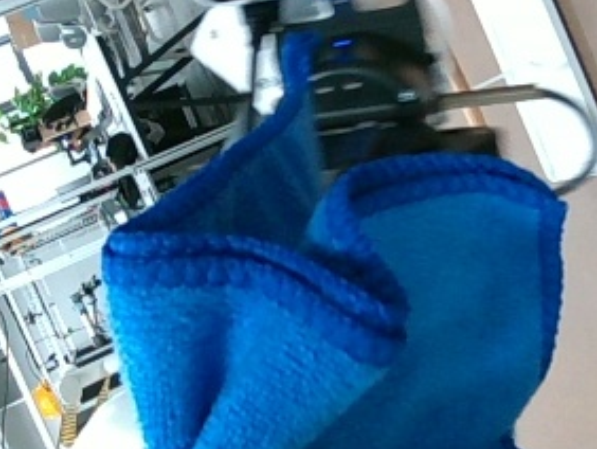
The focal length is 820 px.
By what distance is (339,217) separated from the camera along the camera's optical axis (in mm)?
153

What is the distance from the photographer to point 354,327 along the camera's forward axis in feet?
0.46

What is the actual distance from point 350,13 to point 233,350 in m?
0.20

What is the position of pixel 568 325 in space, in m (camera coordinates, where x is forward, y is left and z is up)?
(0.957, -0.308, -0.115)

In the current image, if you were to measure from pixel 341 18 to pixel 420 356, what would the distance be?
0.614 ft

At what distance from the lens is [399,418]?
16.2 cm

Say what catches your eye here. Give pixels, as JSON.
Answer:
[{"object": "towel", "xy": [394, 388]}]

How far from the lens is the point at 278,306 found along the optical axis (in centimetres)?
14.2

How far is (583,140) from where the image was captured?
0.78 metres

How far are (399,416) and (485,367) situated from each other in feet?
0.07

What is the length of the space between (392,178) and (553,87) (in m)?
0.66

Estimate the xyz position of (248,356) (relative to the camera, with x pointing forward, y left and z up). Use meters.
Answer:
(0.144, 0.009, -0.023)

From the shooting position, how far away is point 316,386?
0.14m

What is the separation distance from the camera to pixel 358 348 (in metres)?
0.14

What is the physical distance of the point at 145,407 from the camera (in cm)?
14.7

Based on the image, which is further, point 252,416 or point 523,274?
point 523,274

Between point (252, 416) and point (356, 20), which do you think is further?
point (356, 20)
